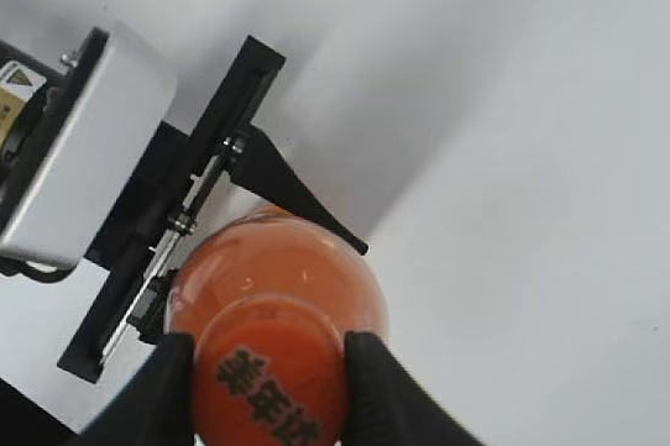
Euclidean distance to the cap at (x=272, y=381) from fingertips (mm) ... 16
